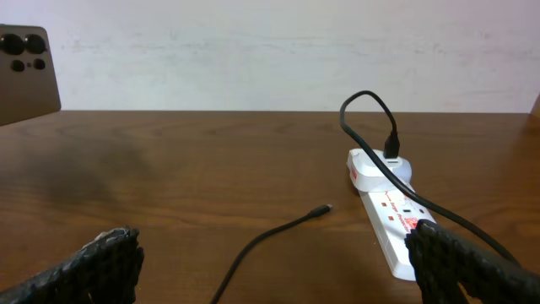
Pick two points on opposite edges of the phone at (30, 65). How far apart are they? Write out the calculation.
Actual size ≈ 7.6 cm
Endpoints: (30, 26), (30, 117)
Apparent size = 117 - 26 = 91 px
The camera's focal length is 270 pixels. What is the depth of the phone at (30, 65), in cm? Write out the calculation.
Depth = focal length × actual size / apparent size = 270 × 7.6 / 91 = 22.5 cm
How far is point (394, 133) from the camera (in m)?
0.332
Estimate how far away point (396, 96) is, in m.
0.600
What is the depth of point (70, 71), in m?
0.579
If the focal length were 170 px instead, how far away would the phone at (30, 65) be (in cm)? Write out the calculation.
Depth = focal length × actual size / apparent size = 170 × 7.6 / 91 = 14.2 cm
